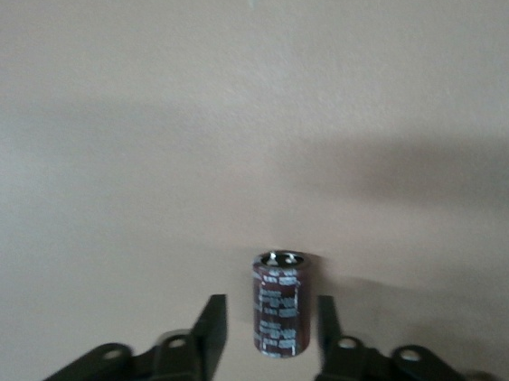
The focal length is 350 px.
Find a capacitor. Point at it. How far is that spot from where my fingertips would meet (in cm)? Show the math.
Where the fingertips would meet: at (270, 326), depth ≈ 16.4 cm
Capacitor: at (282, 272), depth ≈ 16.4 cm
Forward = object depth − fingertip depth = 16.4 − 16.4 = 0.0 cm
Right of the fingertips ≈ 0.6 cm
Down from the fingertips ≈ -2.6 cm
Distance = √(forward² + right² + down²) = √(0.0² + 0.6² + (-2.6)²) = 2.7 cm
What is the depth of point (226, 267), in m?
0.202
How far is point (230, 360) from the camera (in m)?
0.211
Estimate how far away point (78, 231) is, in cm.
22.7
